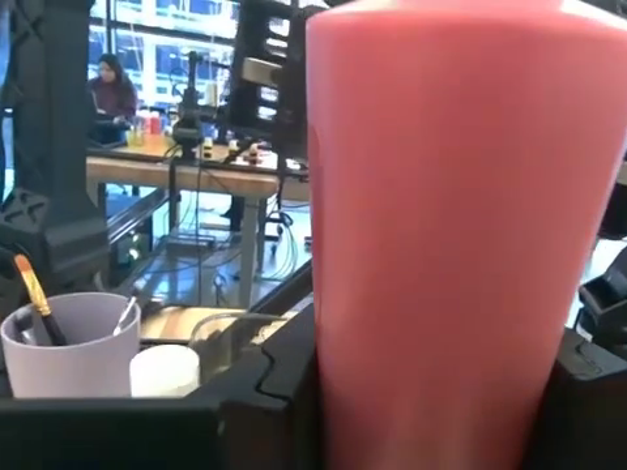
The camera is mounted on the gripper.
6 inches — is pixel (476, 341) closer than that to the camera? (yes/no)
yes
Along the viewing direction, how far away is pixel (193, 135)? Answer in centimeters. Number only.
156.9
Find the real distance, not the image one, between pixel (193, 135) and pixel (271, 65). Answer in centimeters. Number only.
147.5
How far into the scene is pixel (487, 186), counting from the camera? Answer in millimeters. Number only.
49
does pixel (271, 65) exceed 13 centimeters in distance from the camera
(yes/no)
yes
